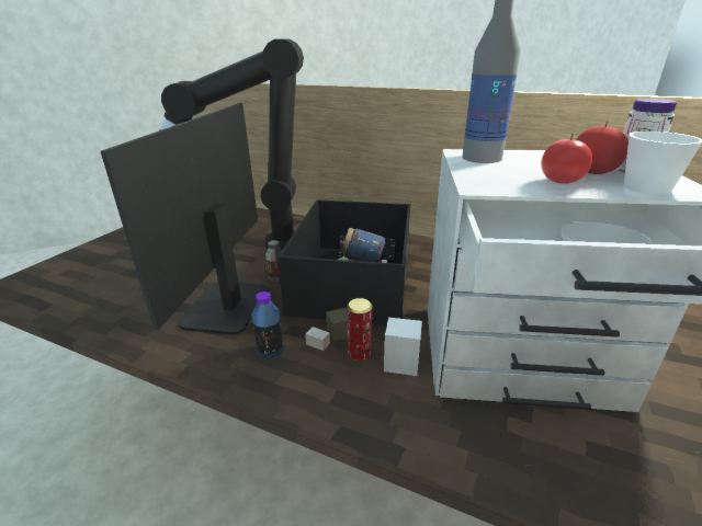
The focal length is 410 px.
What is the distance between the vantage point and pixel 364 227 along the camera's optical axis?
1.32 meters

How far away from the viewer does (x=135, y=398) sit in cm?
167.6

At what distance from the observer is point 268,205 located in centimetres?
127.5

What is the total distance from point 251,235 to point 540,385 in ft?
3.52

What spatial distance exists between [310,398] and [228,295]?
0.37m

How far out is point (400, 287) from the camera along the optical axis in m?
0.95

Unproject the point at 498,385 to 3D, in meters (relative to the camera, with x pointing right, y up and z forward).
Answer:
(0.275, -0.228, 0.758)

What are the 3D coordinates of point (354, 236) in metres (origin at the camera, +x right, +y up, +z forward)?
(0.010, 0.071, 1.082)

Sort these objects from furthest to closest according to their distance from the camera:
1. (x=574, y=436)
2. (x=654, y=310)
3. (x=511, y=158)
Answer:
(x=511, y=158) → (x=574, y=436) → (x=654, y=310)

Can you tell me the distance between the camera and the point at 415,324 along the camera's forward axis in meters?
0.84

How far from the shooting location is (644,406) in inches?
30.50

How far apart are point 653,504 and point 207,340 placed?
883 mm

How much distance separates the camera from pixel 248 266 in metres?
1.27

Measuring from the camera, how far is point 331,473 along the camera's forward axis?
137.3cm

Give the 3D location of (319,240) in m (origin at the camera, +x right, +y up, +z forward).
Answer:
(-0.104, 0.075, 1.358)

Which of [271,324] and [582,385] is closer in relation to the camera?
[582,385]

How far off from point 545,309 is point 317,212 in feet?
2.62

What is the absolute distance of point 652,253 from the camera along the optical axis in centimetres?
46.7

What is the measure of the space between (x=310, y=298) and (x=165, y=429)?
974 millimetres

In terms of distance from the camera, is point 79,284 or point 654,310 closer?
point 654,310

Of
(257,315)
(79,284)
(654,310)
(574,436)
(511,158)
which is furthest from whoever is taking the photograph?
(79,284)

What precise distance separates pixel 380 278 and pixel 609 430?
1.708ft
